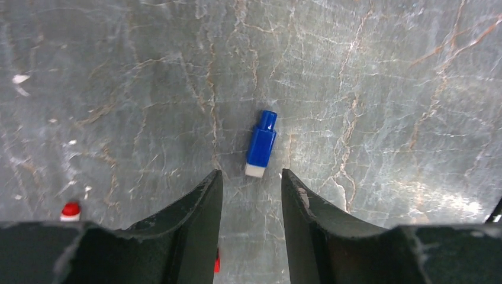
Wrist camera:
Sideways move to line up with the blue pen cap, please. Report lengths in cm.
Answer: right 0.6cm
How far must the jaws travel forward to reach the level of the blue pen cap in cm?
Answer: 1.5cm
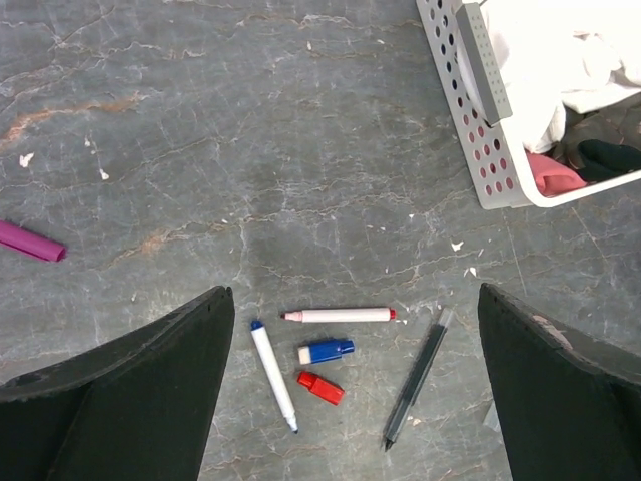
Sideways move to line up with the red cap seen at [321, 388], please. Report lengths in cm.
Answer: left 2.6cm
How far must the jaws travel forward to reach the level of the blue cap seen at [326, 351] in cm?
Answer: 5.8cm
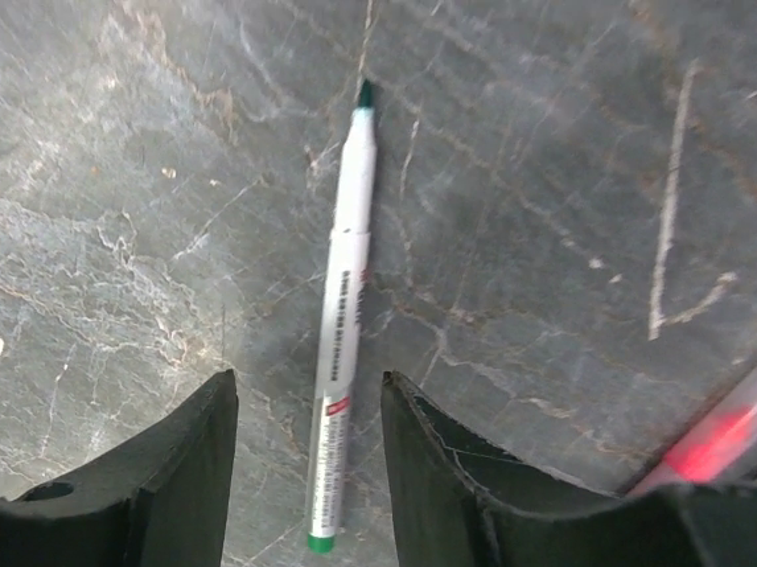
Sideways move to line up with the white green-tipped pen seen at [344, 319], please. Report lengths in cm.
Answer: right 0.9cm
How far must the jaws travel forward to reach the level of the white green-tipped pen seen at [344, 319] in cm?
Answer: 1.2cm
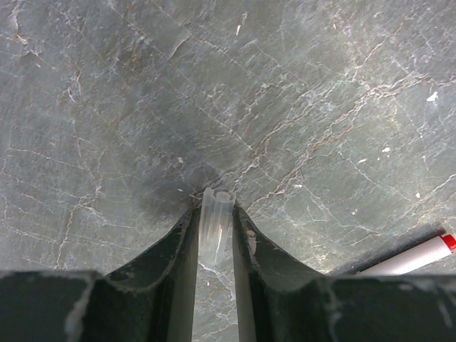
Sideways move to line up with the red-ended pen seen at [415, 259], please. Report lengths in cm.
Answer: right 10.3cm
